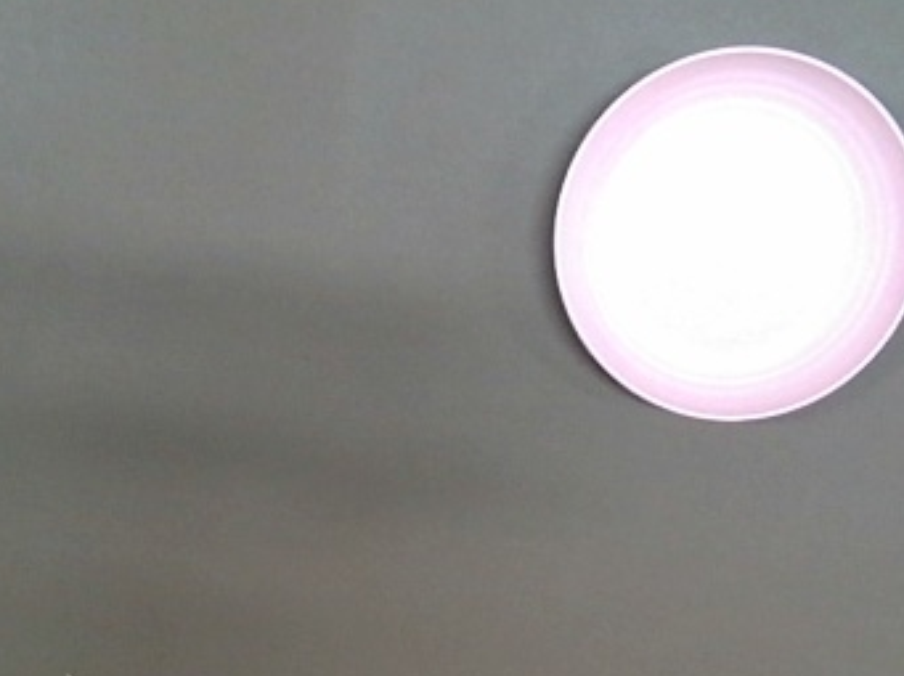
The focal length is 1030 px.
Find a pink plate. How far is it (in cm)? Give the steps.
Position in the image: (738, 231)
Endpoints: (740, 49), (740, 417)
Size in pixels = 417 - 49 = 368 px
Real size ≈ 19.8 cm
Depth = focal length · real size / size in pixels = 1030 · 19.8 / 368 = 55.4 cm
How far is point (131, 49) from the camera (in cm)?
56.3
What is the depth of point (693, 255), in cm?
56.7
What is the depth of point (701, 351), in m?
0.580
